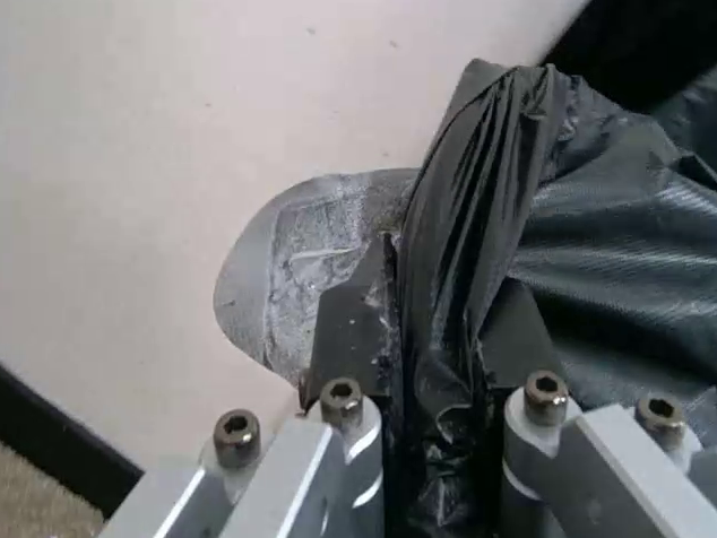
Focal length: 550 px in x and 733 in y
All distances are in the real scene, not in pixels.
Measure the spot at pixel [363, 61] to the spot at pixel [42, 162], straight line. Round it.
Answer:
0.29 meters.
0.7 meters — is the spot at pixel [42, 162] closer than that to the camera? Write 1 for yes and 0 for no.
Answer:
1
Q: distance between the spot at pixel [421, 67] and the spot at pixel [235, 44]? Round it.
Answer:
0.16 meters.
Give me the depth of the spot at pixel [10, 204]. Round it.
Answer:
0.50 meters.
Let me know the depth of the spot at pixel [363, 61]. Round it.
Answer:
0.49 meters.
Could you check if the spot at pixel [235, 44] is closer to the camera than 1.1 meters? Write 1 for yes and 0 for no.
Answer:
1
